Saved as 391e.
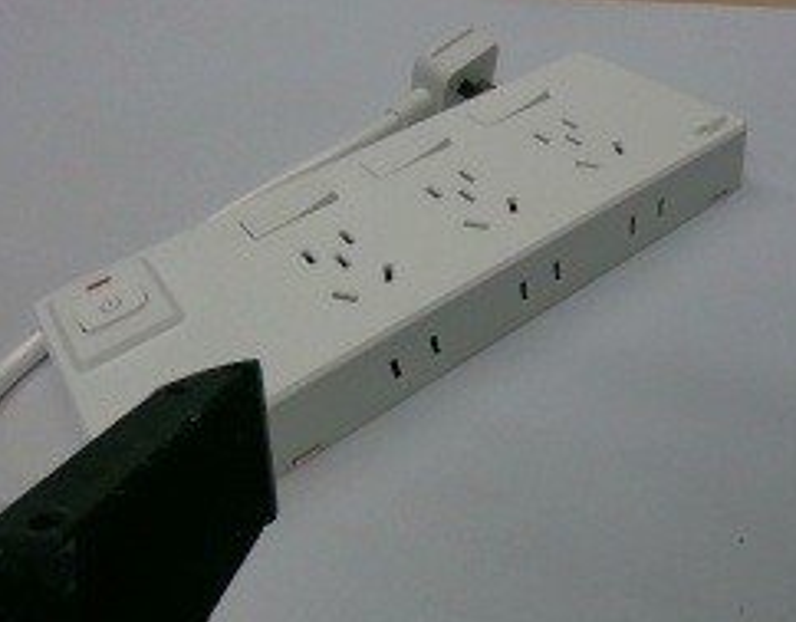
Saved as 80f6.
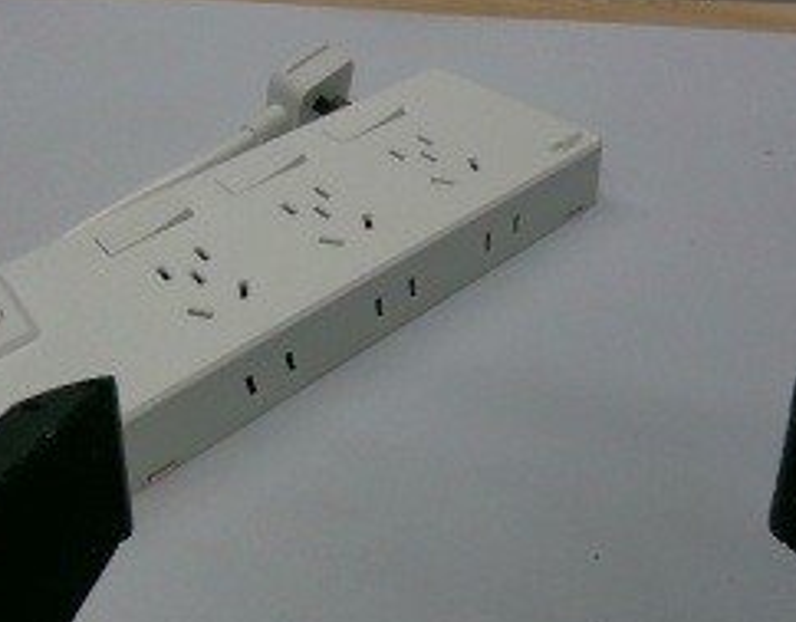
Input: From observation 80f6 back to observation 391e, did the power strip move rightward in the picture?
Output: yes
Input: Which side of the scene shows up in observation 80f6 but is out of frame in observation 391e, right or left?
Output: right
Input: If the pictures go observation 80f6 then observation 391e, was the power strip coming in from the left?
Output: yes
